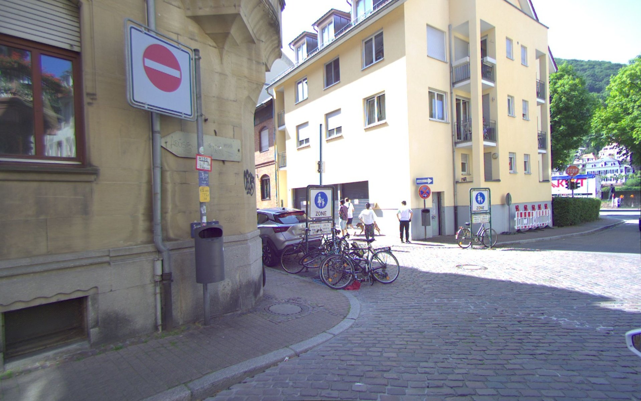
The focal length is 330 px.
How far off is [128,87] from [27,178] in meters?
1.32

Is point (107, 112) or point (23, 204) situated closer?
point (23, 204)

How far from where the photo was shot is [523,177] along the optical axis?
17.6m

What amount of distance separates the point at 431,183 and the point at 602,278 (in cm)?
886

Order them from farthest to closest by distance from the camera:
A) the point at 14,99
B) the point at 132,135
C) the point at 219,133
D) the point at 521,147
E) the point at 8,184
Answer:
1. the point at 521,147
2. the point at 14,99
3. the point at 219,133
4. the point at 132,135
5. the point at 8,184

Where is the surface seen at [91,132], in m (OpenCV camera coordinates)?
(-2.61, -0.76, 3.71)

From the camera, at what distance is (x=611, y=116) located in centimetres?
3665

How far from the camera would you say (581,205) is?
21.8m

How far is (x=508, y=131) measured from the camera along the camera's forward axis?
16.7m

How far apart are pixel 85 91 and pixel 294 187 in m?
18.5

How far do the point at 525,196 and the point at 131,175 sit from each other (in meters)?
19.1

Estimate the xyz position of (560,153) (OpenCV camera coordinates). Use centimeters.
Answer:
(3226, -650, 4466)

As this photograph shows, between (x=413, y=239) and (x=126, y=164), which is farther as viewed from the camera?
(x=413, y=239)

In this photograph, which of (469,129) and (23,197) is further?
(469,129)

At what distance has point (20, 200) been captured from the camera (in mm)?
3273

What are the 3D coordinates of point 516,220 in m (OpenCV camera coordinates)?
(9.71, 0.86, 16.46)

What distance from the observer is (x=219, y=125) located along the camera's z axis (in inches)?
190

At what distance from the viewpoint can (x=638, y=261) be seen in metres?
7.99

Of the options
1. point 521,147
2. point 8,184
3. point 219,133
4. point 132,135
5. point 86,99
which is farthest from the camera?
point 521,147

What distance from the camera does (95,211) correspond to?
372 cm

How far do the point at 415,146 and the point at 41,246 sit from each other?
43.7 ft

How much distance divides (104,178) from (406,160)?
12058mm

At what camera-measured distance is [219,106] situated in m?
4.84
